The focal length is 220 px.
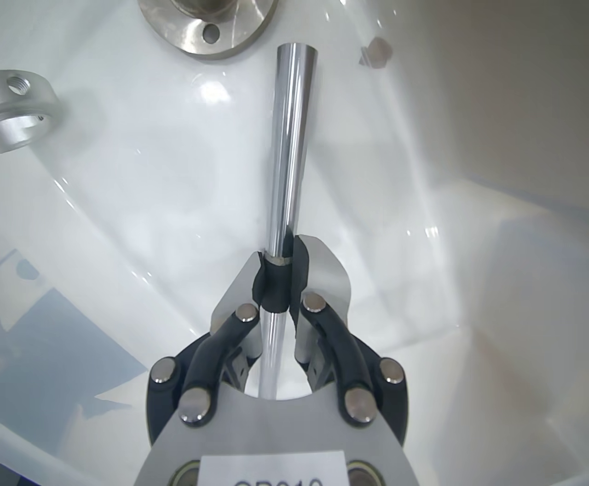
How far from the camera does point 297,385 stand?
7.06 inches

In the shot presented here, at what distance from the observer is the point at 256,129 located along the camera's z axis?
0.101 m

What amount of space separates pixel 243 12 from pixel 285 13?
17mm

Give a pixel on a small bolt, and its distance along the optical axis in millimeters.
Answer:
[374,51], 86 millimeters

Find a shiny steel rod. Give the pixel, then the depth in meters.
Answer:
(288,151), 0.095 meters

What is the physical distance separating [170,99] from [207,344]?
0.337 ft

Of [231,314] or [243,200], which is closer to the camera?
[231,314]

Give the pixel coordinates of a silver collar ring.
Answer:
[24, 115]

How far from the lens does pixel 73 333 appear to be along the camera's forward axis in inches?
6.23

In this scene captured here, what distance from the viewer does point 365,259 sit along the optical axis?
0.421 ft

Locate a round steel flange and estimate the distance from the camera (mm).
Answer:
[210, 22], 79 mm

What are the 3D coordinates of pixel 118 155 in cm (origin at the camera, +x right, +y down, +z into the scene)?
(-8.6, -4.2, 10.4)

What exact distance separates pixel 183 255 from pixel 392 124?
13.0cm

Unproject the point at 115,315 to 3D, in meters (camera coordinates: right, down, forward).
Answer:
(-0.125, 0.052, 0.150)

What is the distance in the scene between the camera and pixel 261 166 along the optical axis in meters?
0.108

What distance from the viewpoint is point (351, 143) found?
103 millimetres

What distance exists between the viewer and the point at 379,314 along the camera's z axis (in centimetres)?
14.3

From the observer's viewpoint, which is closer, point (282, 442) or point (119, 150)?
point (282, 442)

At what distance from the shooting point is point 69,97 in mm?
92

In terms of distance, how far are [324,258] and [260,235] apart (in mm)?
41

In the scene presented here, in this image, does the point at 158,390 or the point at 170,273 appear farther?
the point at 170,273
